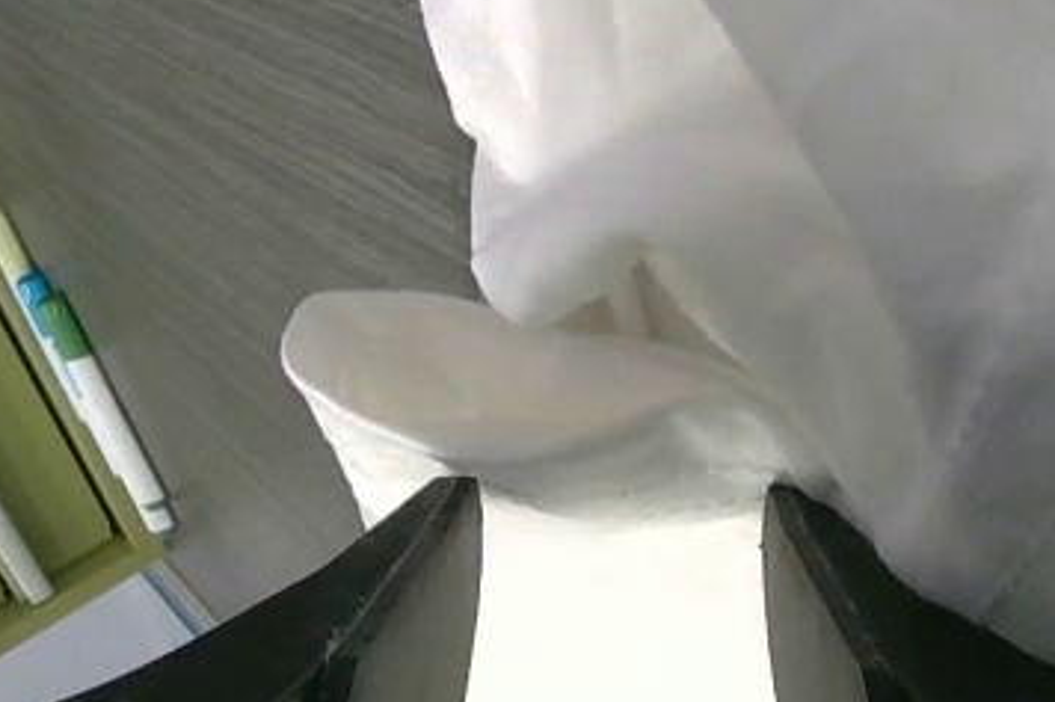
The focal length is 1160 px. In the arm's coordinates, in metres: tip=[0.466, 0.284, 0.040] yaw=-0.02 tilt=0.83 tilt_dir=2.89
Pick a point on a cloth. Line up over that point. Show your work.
Cloth: at (1014, 81)
Going straight down, the gripper lands at: (619, 494)
Gap right in the picture ≈ 0.031 m
Gap up in the picture ≈ 0.064 m
Picture right, in the arm's axes = (cos(yaw), sin(yaw)) = (cos(-0.02), sin(-0.02)) = (1.000, -0.020)
Picture up, in the arm's axes = (-sin(yaw), cos(yaw)) = (0.020, 1.000)
Move = gap right · picture right + gap up · picture up = 0.031 · (1.000, -0.020) + 0.064 · (0.020, 1.000) = (0.032, 0.063) m
Goal = tip + move = (0.466, 0.284) + (0.032, 0.063) = (0.498, 0.347) m
Distance to move = √(0.032² + 0.063²) = 0.071 m
Already lined up (within 0.02 m)? 0.071 ≥ 0.02, so no
